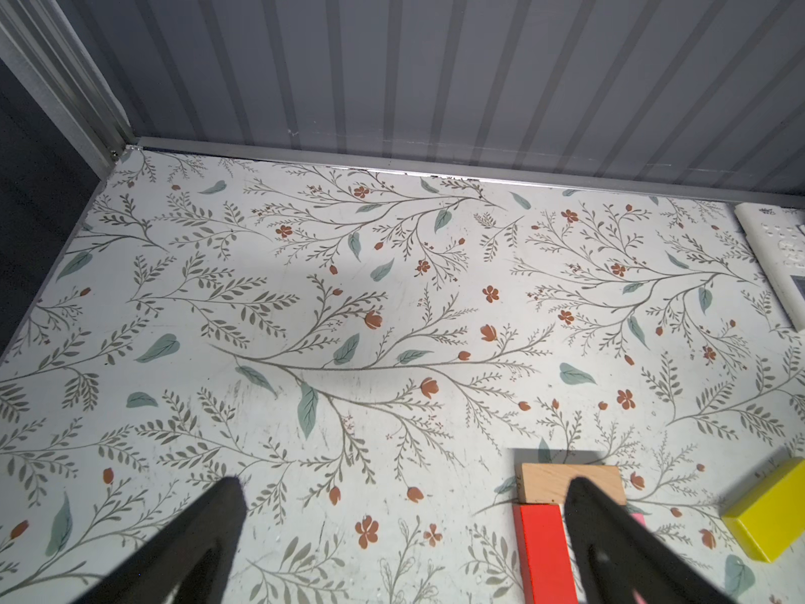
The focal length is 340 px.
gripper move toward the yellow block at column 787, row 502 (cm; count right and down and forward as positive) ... 28.8, 15.2, 9.9
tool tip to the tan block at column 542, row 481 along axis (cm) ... 10.0
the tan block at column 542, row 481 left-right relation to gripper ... right
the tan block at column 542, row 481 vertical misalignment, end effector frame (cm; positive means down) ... 13.1
